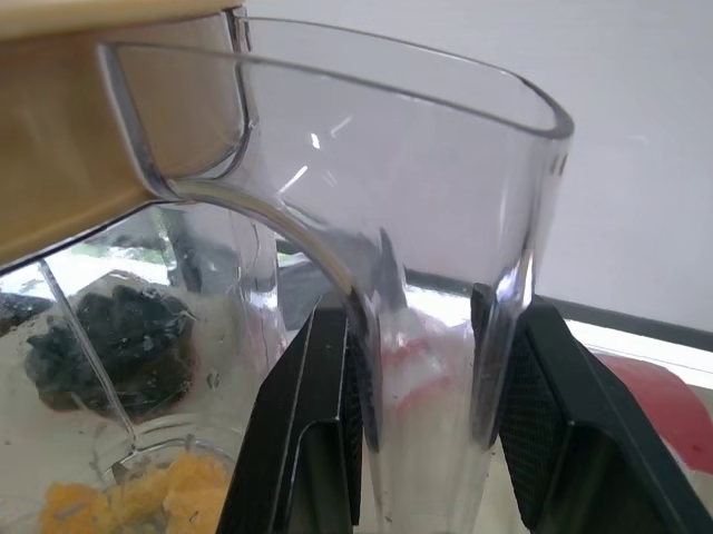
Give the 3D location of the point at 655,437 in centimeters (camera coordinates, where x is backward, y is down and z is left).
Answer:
(-6.0, 2.4, -4.2)

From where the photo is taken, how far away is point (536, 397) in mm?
67

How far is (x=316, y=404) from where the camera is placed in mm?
62

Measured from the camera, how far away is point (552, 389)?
64 mm

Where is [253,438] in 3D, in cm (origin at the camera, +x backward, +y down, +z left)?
(-5.9, 2.4, 1.3)

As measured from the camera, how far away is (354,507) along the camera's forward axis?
0.239 feet

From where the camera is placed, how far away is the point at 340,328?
7.4cm

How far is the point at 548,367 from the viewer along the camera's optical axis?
0.219 feet

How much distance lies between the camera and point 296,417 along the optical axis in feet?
0.198

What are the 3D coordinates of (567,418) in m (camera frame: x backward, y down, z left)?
(-0.060, 0.021, -0.030)

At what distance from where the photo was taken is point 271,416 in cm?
6.1

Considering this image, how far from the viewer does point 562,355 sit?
2.73 inches
